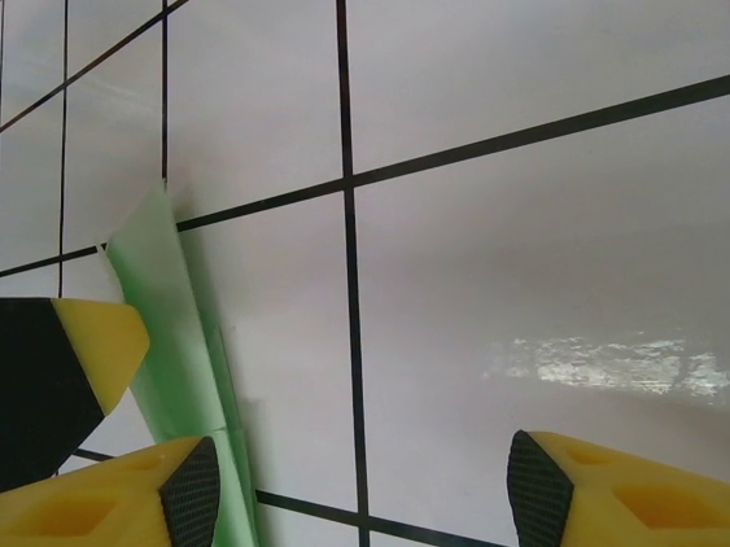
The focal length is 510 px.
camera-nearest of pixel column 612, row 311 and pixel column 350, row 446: pixel column 612, row 311
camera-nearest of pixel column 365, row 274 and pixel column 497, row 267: pixel column 497, row 267
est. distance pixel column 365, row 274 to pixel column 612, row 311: 3 inches
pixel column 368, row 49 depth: 6 inches
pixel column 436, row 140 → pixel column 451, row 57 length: 1 inch
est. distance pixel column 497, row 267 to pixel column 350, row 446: 3 inches
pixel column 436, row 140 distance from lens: 6 inches
